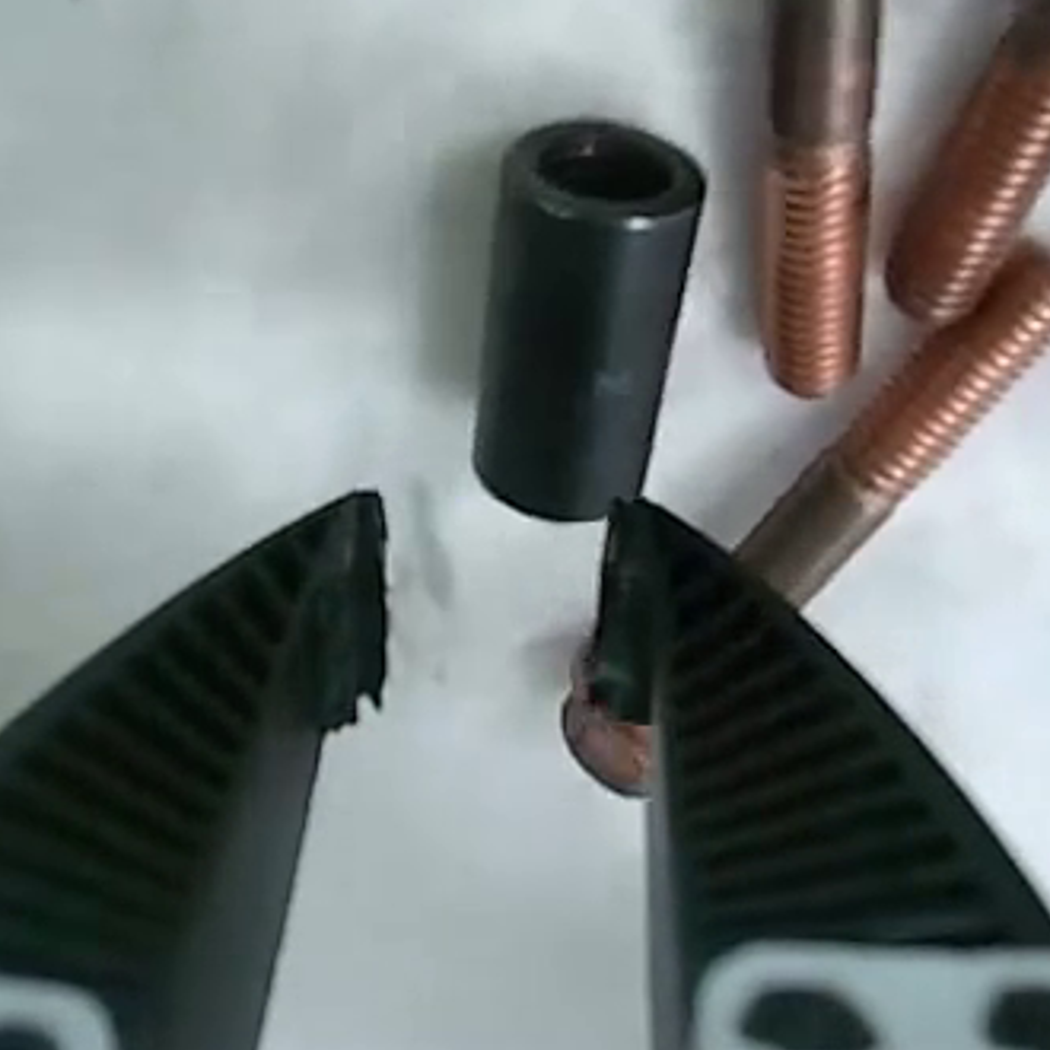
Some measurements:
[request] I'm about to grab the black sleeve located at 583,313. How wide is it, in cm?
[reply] 1.9 centimetres
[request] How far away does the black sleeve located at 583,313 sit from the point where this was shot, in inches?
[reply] 5.3 inches
